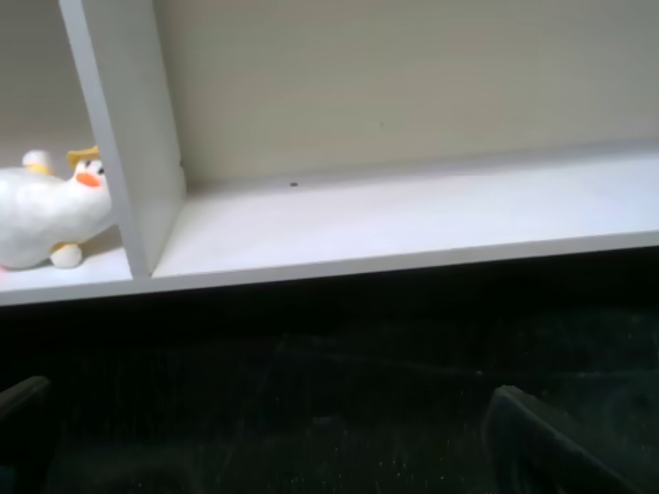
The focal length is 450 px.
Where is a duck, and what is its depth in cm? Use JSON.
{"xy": [37, 213], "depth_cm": 31.7}
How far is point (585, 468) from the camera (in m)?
0.069
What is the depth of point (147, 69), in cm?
35.8
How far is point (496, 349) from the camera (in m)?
0.333
